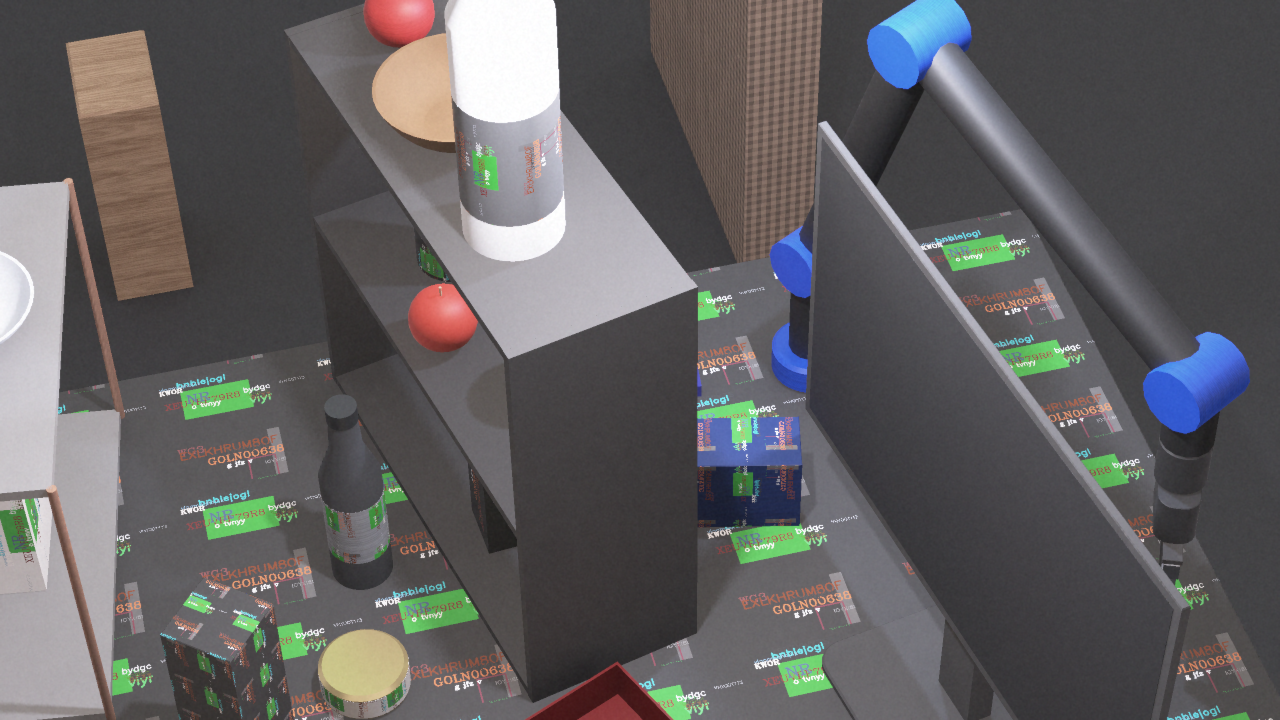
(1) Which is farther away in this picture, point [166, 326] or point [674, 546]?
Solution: point [166, 326]
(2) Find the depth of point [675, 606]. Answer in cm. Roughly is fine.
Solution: 254
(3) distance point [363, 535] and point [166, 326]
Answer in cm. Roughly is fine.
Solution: 151
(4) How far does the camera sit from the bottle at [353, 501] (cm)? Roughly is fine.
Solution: 254
